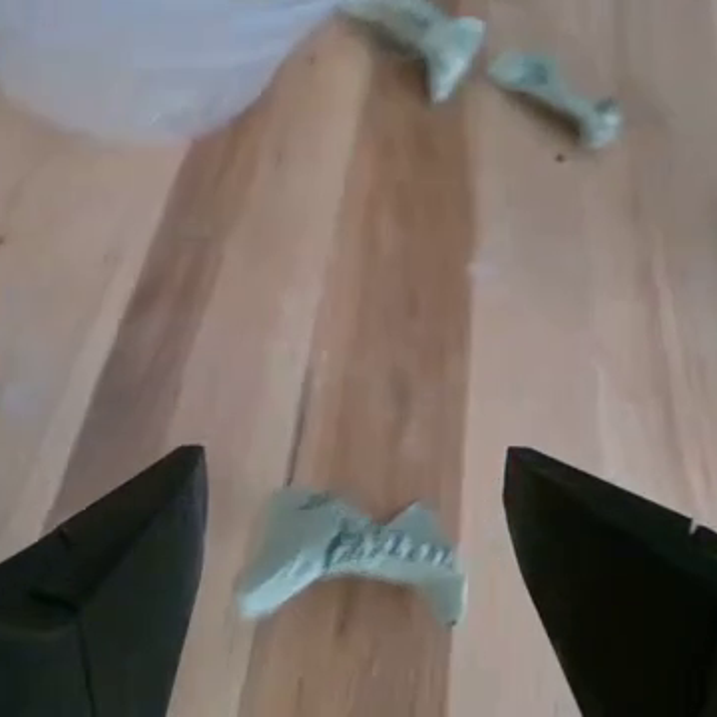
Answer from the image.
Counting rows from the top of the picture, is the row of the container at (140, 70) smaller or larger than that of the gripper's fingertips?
smaller
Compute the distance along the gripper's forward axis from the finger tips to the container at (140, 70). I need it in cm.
6.7
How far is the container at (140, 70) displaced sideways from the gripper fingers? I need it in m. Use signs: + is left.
0.047
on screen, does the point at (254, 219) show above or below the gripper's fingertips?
above
